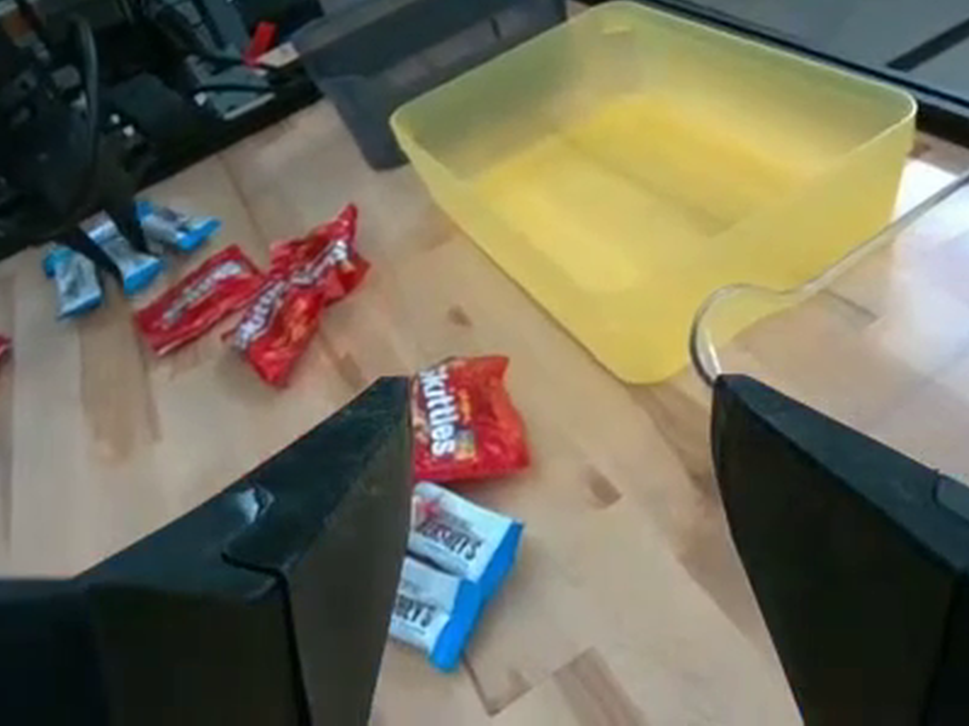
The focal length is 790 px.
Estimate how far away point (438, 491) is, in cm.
31.5
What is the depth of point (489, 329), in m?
0.397
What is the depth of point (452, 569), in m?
0.292
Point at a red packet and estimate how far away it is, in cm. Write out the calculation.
Location: (217, 287)
Edge pixels: (146, 341), (251, 263)
Apparent size = sqrt((251 - 146)**2 + (341 - 263)**2) = 131 px
True size ~ 7.4 cm
Depth = focal length * true size / apparent size = 790 * 7.4 / 131 = 44.6 cm
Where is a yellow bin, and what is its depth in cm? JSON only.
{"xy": [661, 163], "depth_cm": 46.4}
